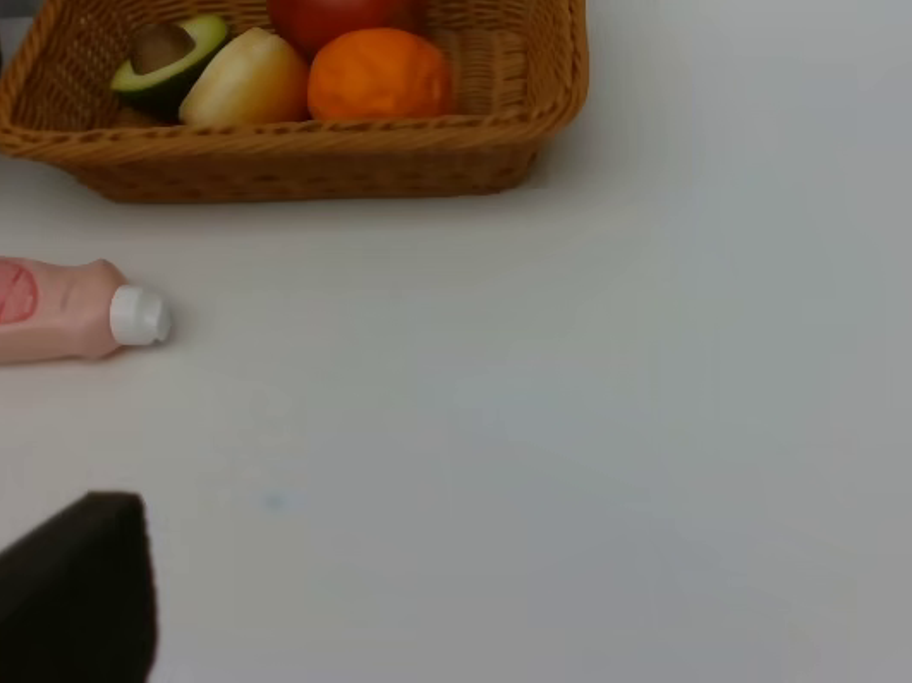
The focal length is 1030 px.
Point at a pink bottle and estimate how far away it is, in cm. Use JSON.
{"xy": [40, 313], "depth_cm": 47.0}
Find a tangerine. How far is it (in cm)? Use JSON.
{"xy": [376, 72], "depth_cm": 48.9}
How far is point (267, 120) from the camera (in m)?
0.509
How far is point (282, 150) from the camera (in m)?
0.483
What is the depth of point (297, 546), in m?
0.417
